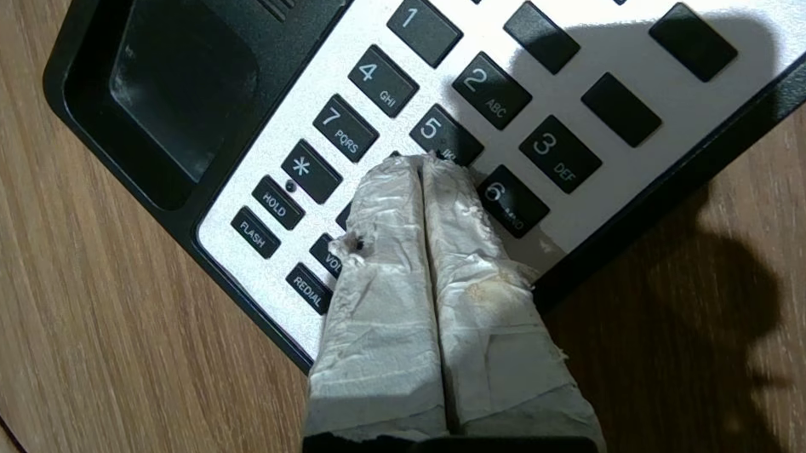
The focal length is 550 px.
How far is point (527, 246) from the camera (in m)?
0.13
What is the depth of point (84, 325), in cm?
21.4
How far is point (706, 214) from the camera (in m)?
0.14
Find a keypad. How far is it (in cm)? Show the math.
Pixel: (488, 91)
Edges: (466, 68), (516, 114)
Apparent size = sqrt((516 - 466)^2 + (114 - 68)^2) = 68 px
Real size ≈ 1.5 cm
Distance from the camera = focal length * real size / apparent size = 550 * 1.5 / 68 = 12.1 cm
